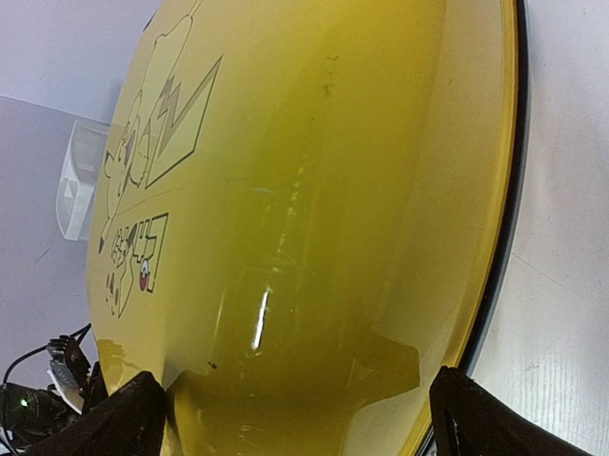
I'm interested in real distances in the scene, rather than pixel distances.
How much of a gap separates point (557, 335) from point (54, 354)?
0.43 metres

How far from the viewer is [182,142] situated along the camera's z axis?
128mm

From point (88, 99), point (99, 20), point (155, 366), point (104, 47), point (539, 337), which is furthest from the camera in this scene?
point (88, 99)

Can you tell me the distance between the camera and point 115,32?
0.47m

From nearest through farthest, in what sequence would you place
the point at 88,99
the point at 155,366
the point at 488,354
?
1. the point at 155,366
2. the point at 488,354
3. the point at 88,99

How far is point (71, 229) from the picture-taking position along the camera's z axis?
2.044 ft

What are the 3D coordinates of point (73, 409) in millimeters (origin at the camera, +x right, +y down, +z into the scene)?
(-256, 207, 274)

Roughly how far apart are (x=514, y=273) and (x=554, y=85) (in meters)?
0.16

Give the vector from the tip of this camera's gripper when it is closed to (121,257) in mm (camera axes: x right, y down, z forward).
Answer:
(-106, -34, 82)

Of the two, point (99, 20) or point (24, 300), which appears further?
point (24, 300)

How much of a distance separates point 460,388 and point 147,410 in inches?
3.73

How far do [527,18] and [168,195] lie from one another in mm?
335

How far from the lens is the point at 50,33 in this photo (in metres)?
0.42

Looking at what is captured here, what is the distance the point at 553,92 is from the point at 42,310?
97.0 cm

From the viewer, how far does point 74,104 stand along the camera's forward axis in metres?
0.67

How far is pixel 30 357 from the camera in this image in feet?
1.83

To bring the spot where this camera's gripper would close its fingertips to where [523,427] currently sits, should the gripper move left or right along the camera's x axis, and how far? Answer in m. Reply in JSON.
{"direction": "right", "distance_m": 0.053}

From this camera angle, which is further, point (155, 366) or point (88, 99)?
point (88, 99)

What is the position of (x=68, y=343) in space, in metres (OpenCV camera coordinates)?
(-0.231, 0.115, 0.259)

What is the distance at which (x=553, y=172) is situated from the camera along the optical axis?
7.68 inches

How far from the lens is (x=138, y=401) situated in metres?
0.08

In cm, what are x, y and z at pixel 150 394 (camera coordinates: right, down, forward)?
(-4.7, 5.3, 8.8)

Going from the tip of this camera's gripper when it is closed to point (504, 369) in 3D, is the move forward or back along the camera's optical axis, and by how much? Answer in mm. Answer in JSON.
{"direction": "forward", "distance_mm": 107}

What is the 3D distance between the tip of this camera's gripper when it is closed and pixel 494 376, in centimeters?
20.0

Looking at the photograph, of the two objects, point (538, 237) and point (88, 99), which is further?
point (88, 99)

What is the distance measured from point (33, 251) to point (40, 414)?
1.752ft

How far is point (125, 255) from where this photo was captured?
0.554 feet
